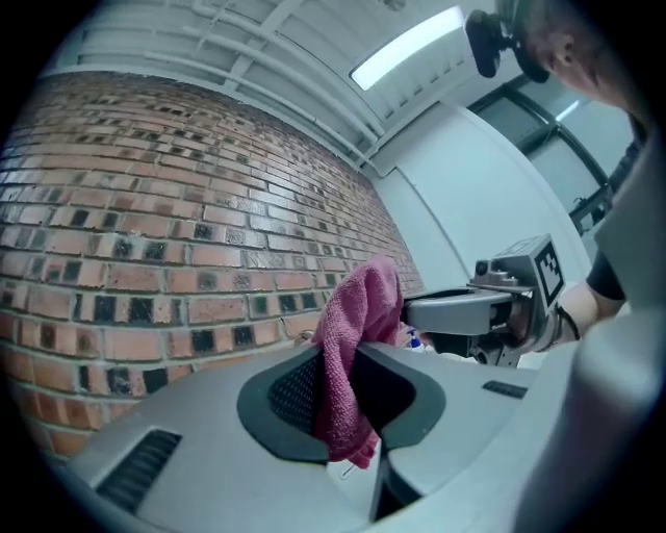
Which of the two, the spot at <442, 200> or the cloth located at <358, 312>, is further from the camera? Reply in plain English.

When the spot at <442, 200> and the cloth located at <358, 312> are compared by camera distance, the farther is the spot at <442, 200>.

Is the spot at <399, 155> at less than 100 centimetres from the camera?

no

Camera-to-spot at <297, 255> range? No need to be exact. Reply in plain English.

The distance from the camera to the spot at <297, 255> is 47 centimetres.

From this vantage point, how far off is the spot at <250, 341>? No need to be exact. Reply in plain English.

The distance between the lens and the spot at <250, 341> is 28 centimetres.

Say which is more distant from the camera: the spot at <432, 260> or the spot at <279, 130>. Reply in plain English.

Given the spot at <432, 260> and the spot at <279, 130>, the farther one from the lens is the spot at <432, 260>.

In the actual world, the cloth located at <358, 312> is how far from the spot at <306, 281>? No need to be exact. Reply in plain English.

Measured point to point, the cloth located at <358, 312> and the spot at <306, 281> are 38 centimetres apart.

